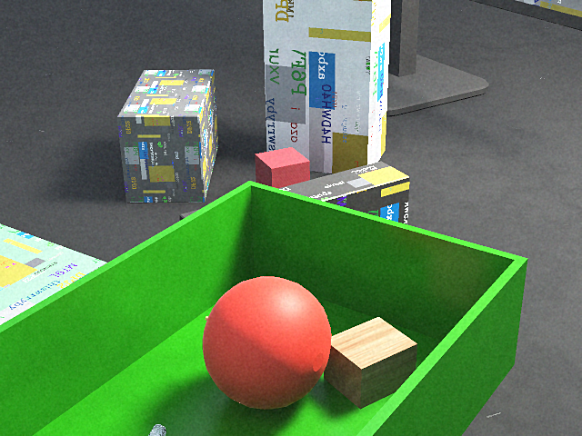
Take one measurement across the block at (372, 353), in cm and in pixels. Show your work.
Real size ≈ 4.9 cm
Edge pixels: (341, 391), (395, 327)
Size in pixels = √((395 - 341)² + (391 - 327)²) = 84 px
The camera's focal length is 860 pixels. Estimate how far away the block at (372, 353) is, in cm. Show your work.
Depth = focal length · real size / size in pixels = 860 · 4.9 / 84 = 50.2 cm
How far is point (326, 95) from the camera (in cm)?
75.6
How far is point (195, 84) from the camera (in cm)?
77.4
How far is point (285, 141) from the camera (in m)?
0.789
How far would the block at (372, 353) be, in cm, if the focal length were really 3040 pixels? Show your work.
Depth = focal length · real size / size in pixels = 3040 · 4.9 / 84 = 177.3 cm
